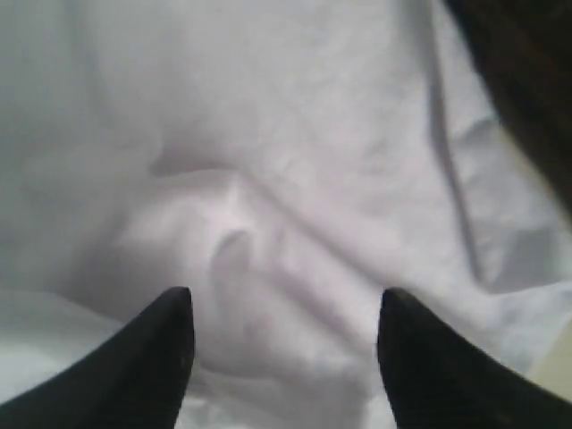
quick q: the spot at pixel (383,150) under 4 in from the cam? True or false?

false

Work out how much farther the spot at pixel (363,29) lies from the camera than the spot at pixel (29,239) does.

2 in, approximately.

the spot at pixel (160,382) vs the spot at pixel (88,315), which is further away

Farther: the spot at pixel (88,315)

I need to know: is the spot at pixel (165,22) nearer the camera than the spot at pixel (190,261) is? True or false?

false

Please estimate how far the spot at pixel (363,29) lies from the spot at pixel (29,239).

roughly 7 in

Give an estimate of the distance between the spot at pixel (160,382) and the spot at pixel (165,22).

Straight line: 7 in.

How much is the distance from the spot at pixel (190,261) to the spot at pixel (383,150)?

approx 4 in

